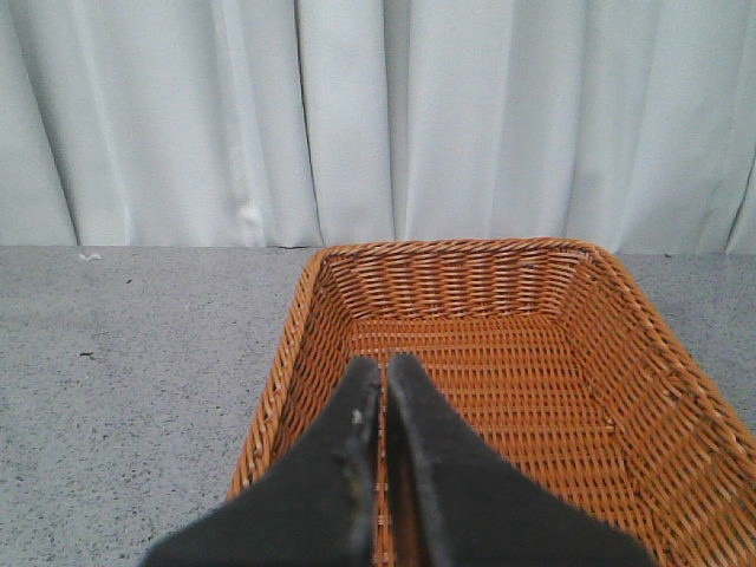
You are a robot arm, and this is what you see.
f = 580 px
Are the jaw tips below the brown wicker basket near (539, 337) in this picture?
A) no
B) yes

B)

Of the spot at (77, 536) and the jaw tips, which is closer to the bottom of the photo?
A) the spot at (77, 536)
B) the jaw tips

A)

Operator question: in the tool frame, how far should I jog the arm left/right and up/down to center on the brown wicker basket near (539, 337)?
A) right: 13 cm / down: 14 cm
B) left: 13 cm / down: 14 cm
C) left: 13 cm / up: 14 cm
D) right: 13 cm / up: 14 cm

A)

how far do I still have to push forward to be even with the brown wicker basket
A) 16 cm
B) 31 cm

B)

